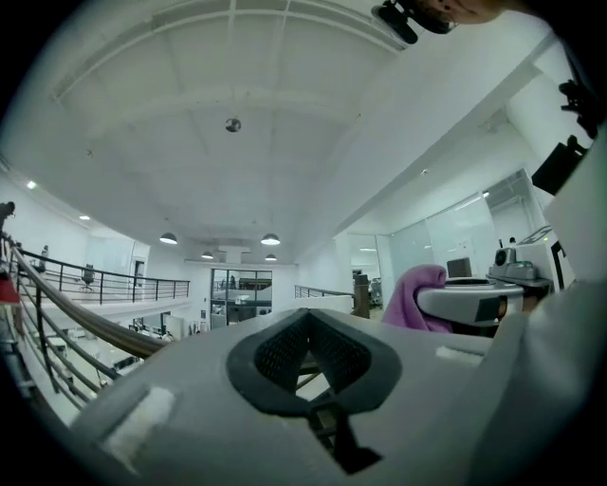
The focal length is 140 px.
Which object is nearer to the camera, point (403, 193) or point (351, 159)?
point (351, 159)

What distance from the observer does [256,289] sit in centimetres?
743.3

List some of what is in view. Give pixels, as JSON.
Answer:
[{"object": "cloth", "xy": [404, 302]}, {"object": "handrail", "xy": [86, 318]}]

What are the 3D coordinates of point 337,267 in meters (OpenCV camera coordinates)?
(0.757, 0.650, 3.166)

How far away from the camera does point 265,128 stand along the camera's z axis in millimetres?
2085

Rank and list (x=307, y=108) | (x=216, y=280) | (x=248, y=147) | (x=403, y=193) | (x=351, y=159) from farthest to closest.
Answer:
(x=216, y=280), (x=403, y=193), (x=248, y=147), (x=351, y=159), (x=307, y=108)

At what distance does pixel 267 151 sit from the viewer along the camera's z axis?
2581 mm

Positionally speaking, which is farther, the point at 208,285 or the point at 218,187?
the point at 208,285

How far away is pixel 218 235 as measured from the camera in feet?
21.000

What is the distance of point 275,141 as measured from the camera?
7.801 ft

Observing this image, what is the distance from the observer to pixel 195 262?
252.60 inches

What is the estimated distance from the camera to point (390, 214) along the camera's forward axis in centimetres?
356.1

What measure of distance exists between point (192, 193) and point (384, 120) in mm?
4751

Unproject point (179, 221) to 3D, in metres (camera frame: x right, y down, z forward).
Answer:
(-5.141, -0.704, 4.821)

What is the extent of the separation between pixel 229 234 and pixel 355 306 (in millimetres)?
6166

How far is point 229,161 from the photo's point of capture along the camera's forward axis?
8.950ft

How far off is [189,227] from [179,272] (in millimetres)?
2499

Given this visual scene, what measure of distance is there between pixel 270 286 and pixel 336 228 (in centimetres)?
625.1
